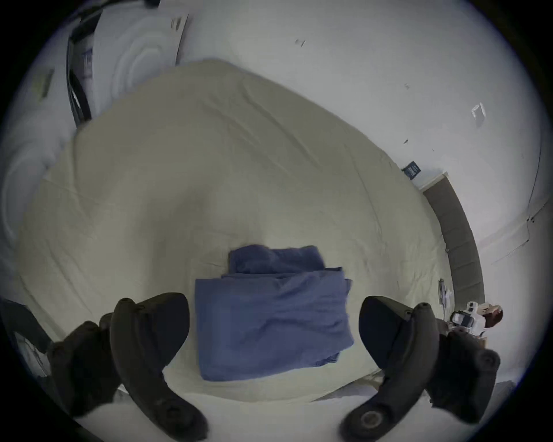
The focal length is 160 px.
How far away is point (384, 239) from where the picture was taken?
16.36 inches

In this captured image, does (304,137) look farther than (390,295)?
Yes

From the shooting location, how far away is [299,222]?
0.978 ft

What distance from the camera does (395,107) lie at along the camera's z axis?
676mm

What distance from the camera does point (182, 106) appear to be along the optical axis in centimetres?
29.7

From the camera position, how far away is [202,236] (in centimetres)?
21.7

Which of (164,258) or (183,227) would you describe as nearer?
(164,258)

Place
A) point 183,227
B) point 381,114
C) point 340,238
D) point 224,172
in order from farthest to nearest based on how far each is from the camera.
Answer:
point 381,114
point 340,238
point 224,172
point 183,227

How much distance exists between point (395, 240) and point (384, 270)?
156 mm

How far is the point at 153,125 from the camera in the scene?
0.243 meters

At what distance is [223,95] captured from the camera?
1.247 ft

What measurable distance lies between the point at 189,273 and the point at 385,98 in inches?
47.62

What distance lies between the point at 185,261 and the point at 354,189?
458 mm

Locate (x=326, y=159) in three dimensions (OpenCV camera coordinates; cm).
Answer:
(14.5, -18.2, 44.1)

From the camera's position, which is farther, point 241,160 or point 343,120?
point 343,120

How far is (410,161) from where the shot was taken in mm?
987

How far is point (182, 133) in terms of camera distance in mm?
267

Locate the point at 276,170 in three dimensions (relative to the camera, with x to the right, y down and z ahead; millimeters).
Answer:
(0, -107, 329)

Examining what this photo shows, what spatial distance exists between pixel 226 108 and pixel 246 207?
303mm

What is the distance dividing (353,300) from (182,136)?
1.563 feet

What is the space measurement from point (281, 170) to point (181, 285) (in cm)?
28.1

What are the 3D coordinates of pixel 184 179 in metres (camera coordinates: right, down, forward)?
(-0.152, -0.069, 0.236)

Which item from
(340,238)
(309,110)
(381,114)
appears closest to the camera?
(340,238)
